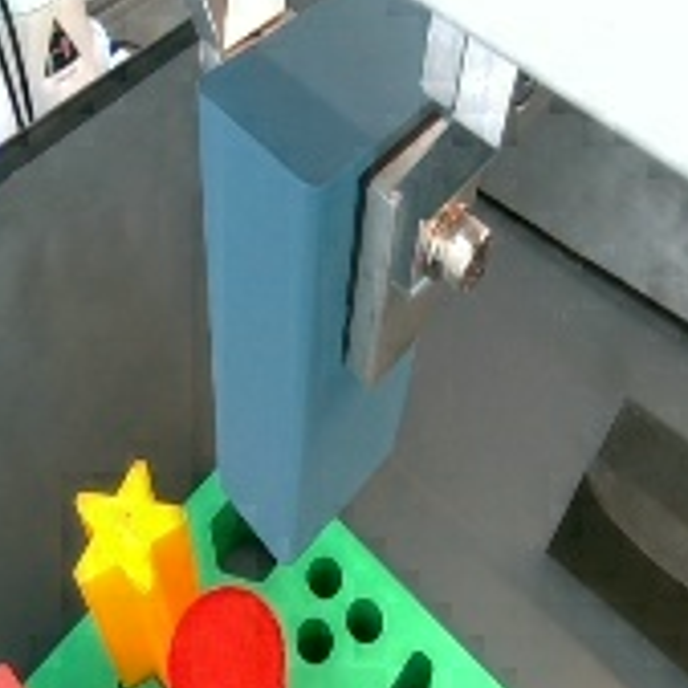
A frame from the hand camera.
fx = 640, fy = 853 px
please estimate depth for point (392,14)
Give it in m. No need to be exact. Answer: 0.15
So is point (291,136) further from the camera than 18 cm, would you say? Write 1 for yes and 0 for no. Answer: 0
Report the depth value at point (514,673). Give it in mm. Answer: 416
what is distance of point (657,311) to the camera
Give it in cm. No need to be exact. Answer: 60
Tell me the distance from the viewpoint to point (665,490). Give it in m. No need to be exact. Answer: 0.48
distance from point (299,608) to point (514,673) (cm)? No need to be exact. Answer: 15
